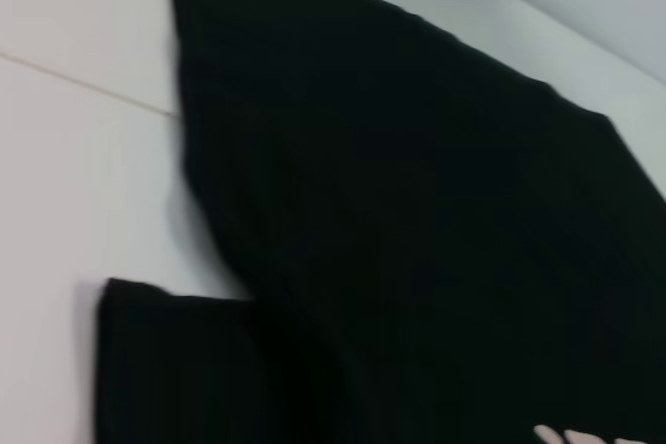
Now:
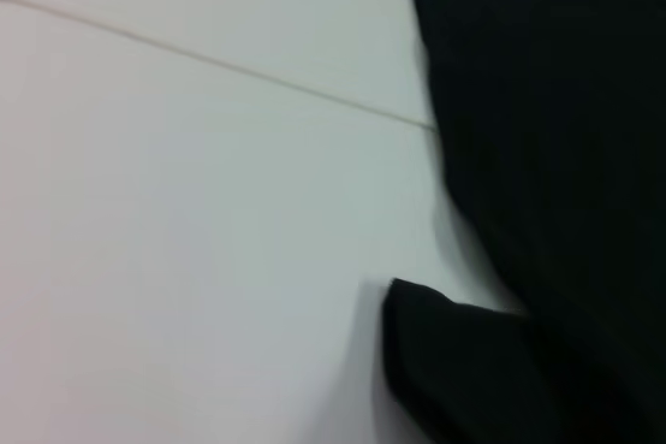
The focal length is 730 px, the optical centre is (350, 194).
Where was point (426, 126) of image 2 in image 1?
[170, 115]
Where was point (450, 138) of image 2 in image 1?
[195, 129]
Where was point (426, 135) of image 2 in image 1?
[169, 122]
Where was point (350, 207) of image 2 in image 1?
[73, 188]
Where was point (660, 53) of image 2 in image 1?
[410, 72]
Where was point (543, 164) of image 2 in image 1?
[288, 159]
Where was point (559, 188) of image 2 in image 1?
[301, 182]
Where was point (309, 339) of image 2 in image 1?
[4, 319]
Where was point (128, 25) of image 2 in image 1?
out of view
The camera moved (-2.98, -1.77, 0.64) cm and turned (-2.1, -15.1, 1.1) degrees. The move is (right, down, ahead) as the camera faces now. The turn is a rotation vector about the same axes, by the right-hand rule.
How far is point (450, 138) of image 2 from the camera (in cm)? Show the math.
Same point in image 1: (195, 129)
Lens distortion: small
With the camera's turn undone = (195, 129) rotated by (2.1, 15.1, -1.1) degrees = (388, 105)
Shift in x = 388 − 450 = -62 px
Pixels from centre = 388 − 350 = 38 px
Depth = (focal length × move right − pixels from centre × move ahead) ÷ shift = (730 × (-2.98) − 38 × 0.64) ÷ (-62) = (-2175.4 − 24.32) ÷ (-62) = -2199.72 ÷ (-62) = 35.5 cm
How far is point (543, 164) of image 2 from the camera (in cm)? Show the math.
Same point in image 1: (288, 159)
Lens distortion: small
With the camera's turn undone = (288, 159) rotated by (2.1, 15.1, -1.1) degrees = (481, 131)
Shift in x = 481 − 543 = -62 px
Pixels from centre = 481 − 350 = 131 px
Depth = (focal length × move right − pixels from centre × move ahead) ÷ shift = (730 × (-2.98) − 131 × 0.64) ÷ (-62) = (-2175.4 − 83.84) ÷ (-62) = -2259.24 ÷ (-62) = 36.4 cm
